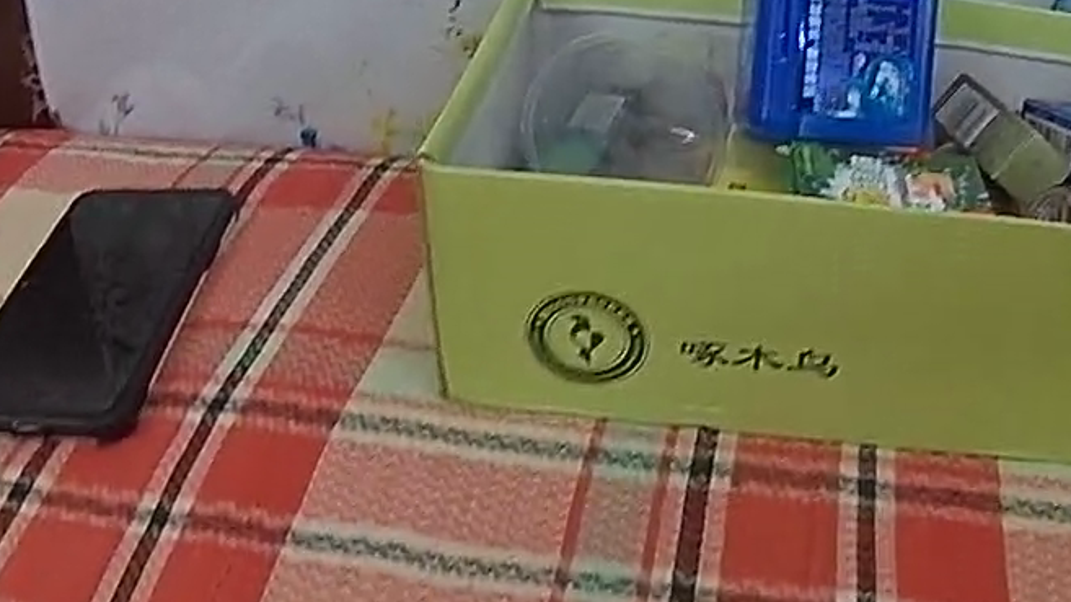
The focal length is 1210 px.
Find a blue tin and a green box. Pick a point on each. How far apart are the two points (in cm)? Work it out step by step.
Blue tin: at (841, 54), depth ~ 36.9 cm
Green box: at (887, 323), depth ~ 34.5 cm
Difference in the image plane ~ 8.5 cm
Depth difference = 36.9 - 34.5 = 2.4 cm
Total distance = sqrt(difference in the image plane**2 + depth difference**2) = sqrt(8.5**2 + 2.4**2) = 8.8 cm
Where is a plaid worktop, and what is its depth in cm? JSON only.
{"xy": [724, 568], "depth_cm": 33.5}
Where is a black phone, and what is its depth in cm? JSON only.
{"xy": [96, 291], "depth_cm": 40.0}
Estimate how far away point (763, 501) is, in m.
0.356
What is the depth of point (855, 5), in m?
0.366
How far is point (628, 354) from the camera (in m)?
0.360
